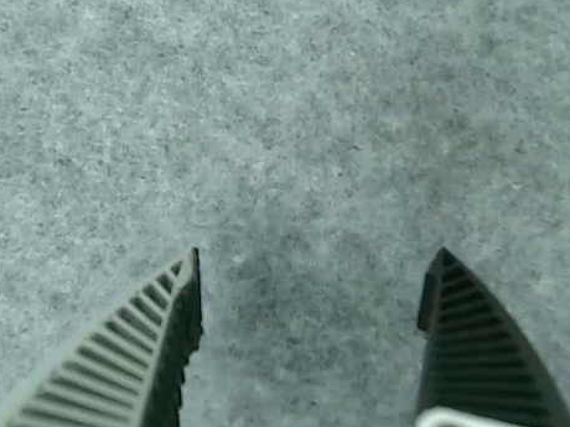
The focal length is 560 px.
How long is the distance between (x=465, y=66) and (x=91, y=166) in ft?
0.376

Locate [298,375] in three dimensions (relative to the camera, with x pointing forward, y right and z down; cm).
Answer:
(15.4, 0.3, 4.4)

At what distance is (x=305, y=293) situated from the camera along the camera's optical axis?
0.513ft

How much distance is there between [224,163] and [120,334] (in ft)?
0.230

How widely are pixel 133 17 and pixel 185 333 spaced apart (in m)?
0.098

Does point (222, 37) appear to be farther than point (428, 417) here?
Yes

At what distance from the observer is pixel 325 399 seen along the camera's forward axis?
0.154 metres

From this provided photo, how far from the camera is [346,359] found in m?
0.156

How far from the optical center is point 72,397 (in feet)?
0.269

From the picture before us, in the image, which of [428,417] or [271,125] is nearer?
[428,417]

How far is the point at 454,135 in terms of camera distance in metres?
0.168

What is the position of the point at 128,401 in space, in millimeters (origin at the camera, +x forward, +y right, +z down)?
(83, -23, 28)

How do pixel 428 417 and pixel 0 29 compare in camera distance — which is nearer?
pixel 428 417

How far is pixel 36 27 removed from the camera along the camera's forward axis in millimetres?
156

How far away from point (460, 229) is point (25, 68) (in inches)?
5.20

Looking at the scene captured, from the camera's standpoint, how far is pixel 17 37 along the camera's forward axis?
0.155 m

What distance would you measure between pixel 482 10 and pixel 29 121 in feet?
0.456

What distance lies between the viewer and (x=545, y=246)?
0.549ft

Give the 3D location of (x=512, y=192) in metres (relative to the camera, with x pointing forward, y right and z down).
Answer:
(0.168, 0.067, -0.006)

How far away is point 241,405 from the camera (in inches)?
5.95

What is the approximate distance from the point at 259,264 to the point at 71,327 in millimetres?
53
